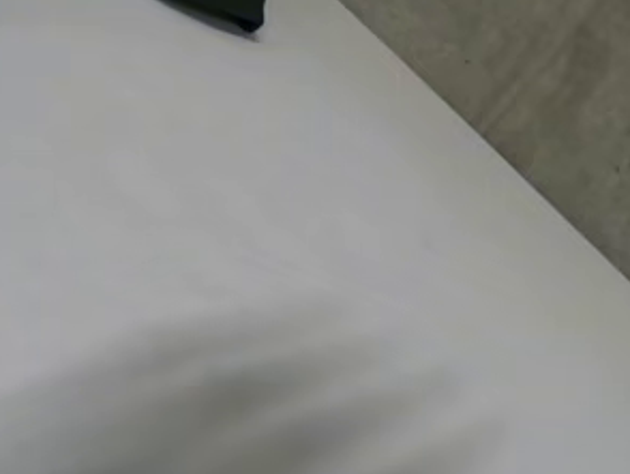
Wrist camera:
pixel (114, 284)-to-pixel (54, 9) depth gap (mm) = 121
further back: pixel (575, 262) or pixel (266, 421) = pixel (575, 262)
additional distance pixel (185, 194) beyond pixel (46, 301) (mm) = 87
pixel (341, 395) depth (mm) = 294
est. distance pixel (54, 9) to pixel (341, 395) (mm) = 229
